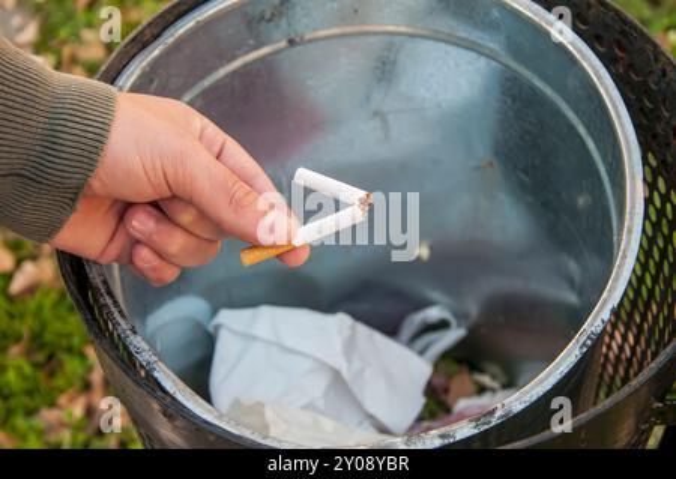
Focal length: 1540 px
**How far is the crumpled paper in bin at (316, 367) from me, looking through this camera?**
123 cm.

